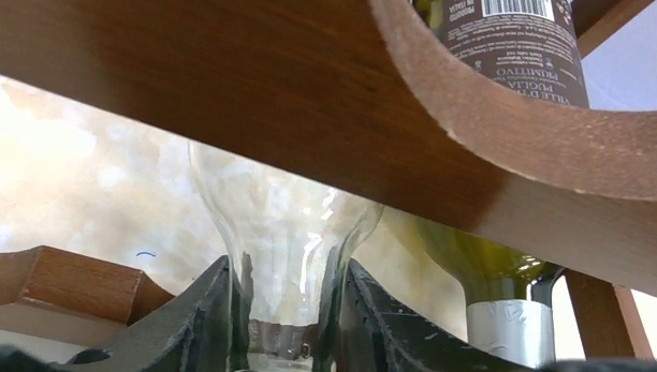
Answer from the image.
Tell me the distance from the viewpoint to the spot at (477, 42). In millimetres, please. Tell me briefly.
From where the picture was taken, the spot at (477, 42) is about 202mm away.
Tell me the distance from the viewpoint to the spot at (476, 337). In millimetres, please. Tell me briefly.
From where the picture was taken, the spot at (476, 337) is about 169mm away.
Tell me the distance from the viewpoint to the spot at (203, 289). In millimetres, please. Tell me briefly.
From where the picture was taken, the spot at (203, 289) is about 110mm away.
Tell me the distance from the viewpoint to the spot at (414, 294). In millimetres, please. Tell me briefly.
From where the picture was taken, the spot at (414, 294) is about 210mm away.
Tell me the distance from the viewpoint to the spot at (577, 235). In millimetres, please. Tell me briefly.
From where the picture was taken, the spot at (577, 235) is about 67mm away.
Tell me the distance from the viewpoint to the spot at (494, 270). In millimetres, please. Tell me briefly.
From where the picture was taken, the spot at (494, 270) is about 172mm away.
